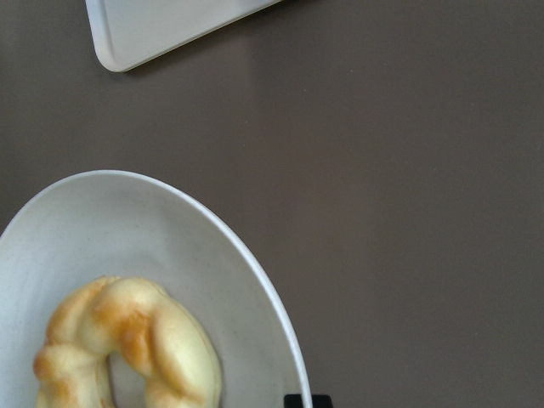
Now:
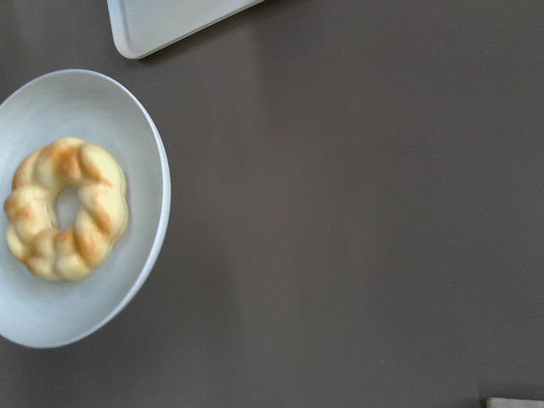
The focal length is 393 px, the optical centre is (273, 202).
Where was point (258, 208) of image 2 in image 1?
[260, 240]
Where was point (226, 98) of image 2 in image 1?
[222, 117]
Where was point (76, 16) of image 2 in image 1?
[54, 23]
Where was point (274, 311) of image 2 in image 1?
hidden
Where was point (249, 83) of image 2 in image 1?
[247, 102]
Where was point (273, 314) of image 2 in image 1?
hidden
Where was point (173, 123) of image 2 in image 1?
[164, 144]
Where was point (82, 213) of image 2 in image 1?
moved
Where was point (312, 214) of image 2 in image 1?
[320, 249]
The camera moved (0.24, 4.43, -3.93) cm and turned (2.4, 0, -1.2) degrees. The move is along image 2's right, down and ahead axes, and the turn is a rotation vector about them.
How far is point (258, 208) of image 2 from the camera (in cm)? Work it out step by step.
Same point in image 1: (260, 240)
Lens distortion: small
Corrected for the turn = (260, 240) rotated by (-2.4, 0, 1.2) degrees = (259, 256)
Shift in y = 256 − 208 = 48 px
Pixels from centre = 256 − 202 = 54 px
Depth = (focal length × move down − pixels from centre × move ahead) ÷ shift = (393 × 4.43 − 54 × (-3.93)) ÷ 48 = (1740.99 − (-212.22)) ÷ 48 = 1953.21 ÷ 48 = 40.7 cm
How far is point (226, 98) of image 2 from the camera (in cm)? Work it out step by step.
Same point in image 1: (222, 117)
Lens distortion: small
Corrected for the turn = (222, 117) rotated by (-2.4, 0, 1.2) degrees = (224, 133)
Shift in y = 133 − 98 = 35 px
Pixels from centre = 133 − 202 = -69 px
Depth = (focal length × move down − pixels from centre × move ahead) ÷ shift = (393 × 4.43 − (-69) × (-3.93)) ÷ 35 = (1740.99 − 271.17) ÷ 35 = 1469.82 ÷ 35 = 42.0 cm
